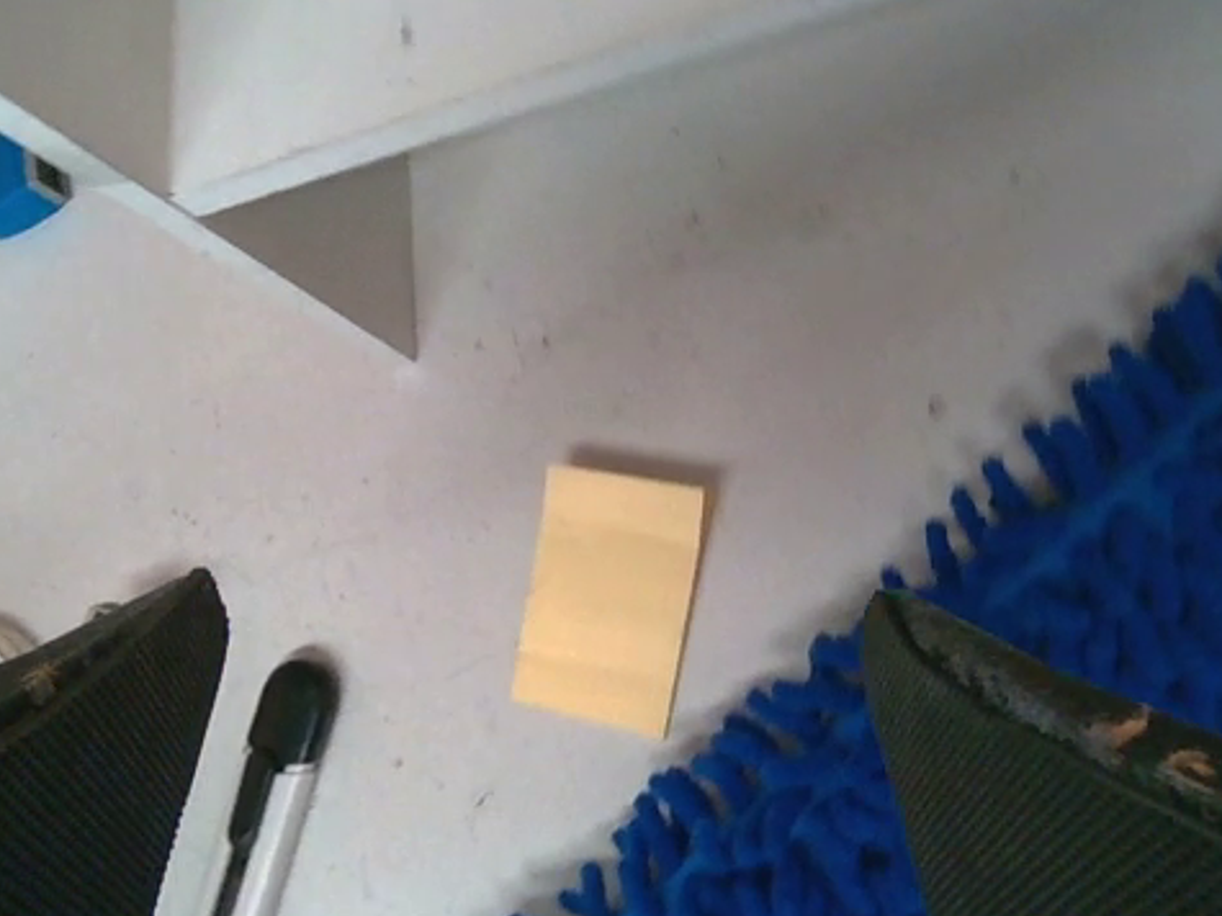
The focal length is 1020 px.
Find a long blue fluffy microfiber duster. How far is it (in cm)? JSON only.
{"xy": [1192, 559], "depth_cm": 22.7}
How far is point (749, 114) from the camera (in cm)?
33.4
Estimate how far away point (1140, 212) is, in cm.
28.1
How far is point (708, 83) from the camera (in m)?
0.343
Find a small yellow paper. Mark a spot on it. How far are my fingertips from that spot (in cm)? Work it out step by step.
Where the fingertips would meet: pixel (542, 606), depth ≈ 14.9 cm
Small yellow paper: pixel (603, 629), depth ≈ 31.1 cm
Forward = object depth - fingertip depth = 31.1 - 14.9 = 16.2 cm
Right of the fingertips ≈ 1.7 cm
Down from the fingertips ≈ 2.6 cm
Total distance = √(forward² + right² + down²) = √(16.2² + 1.7² + 2.6²) = 16.5 cm
